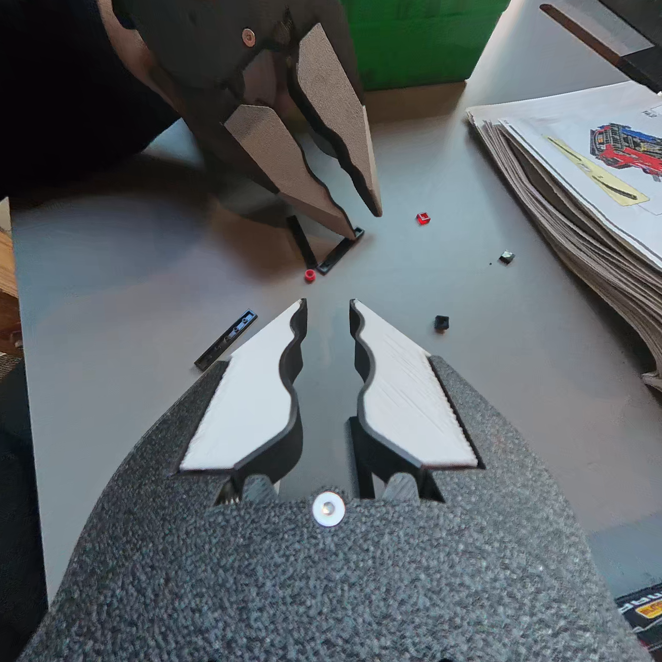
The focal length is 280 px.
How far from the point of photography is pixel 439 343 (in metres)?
0.18

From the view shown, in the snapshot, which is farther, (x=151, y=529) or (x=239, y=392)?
(x=239, y=392)

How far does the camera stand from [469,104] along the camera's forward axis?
268 mm

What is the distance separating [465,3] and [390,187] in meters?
0.15

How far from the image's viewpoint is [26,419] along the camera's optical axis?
0.726 feet

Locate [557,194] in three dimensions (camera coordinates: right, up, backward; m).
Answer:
(0.160, 0.096, -0.196)

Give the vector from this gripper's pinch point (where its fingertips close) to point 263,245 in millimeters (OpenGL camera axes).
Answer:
(-49, 49, -53)

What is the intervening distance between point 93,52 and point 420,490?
28.5 cm

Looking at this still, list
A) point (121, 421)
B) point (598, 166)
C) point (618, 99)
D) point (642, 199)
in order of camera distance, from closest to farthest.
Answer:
point (121, 421) < point (642, 199) < point (598, 166) < point (618, 99)

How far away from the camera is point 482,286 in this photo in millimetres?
198

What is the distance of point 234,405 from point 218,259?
0.15 metres

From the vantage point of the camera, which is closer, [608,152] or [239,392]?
[239,392]

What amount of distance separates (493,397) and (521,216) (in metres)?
0.15

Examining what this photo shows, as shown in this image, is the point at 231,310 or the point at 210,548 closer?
the point at 210,548

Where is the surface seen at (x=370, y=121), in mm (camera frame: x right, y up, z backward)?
(36, 193, -256)

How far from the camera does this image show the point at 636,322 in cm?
17.1

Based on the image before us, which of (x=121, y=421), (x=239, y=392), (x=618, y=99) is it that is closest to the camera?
(x=239, y=392)

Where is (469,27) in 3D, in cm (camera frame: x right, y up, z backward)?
(11.7, 25.7, -23.5)

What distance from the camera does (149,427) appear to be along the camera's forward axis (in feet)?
0.52

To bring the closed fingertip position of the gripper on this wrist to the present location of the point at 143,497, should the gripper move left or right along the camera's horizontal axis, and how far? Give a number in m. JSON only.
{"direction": "left", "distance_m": 0.038}

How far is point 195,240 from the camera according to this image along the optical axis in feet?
0.67

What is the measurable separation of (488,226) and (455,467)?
212mm

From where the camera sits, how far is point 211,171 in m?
0.23

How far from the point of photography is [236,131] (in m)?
0.14

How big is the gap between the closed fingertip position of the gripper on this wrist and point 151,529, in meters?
0.12

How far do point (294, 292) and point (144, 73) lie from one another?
0.14m

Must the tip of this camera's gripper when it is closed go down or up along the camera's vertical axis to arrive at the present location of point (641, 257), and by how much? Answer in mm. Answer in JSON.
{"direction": "up", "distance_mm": 29}
